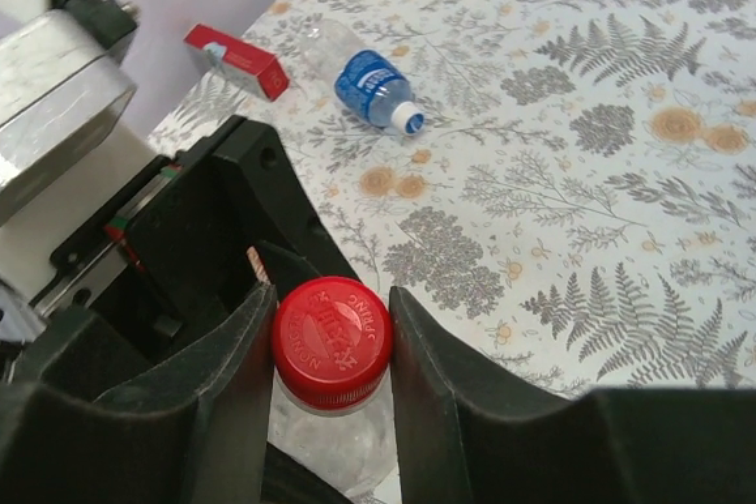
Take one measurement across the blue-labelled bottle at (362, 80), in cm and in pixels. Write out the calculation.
Real size ~ 6.4 cm
Endpoints: (344, 101), (383, 58)
Size in the image = sqrt((383 - 344)**2 + (101 - 58)**2) = 58 px
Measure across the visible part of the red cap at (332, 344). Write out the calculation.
Real size ~ 3.3 cm
Endpoints: (332, 277), (332, 409)
Size in the image = 409 - 277 = 132 px
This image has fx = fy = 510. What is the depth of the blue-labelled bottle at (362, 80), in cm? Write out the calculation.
Depth = focal length * real size / size in the image = 510 * 6.4 / 58 = 56.3 cm
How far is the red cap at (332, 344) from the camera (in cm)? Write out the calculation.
Depth = focal length * real size / size in the image = 510 * 3.3 / 132 = 12.8 cm
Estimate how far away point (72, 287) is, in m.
0.147
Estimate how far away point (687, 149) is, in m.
0.453
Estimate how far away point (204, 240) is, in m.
0.178
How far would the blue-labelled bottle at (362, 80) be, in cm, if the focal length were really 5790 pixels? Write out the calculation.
Depth = focal length * real size / size in the image = 5790 * 6.4 / 58 = 638.9 cm
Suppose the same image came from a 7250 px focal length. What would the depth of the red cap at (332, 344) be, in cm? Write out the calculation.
Depth = focal length * real size / size in the image = 7250 * 3.3 / 132 = 181.2 cm
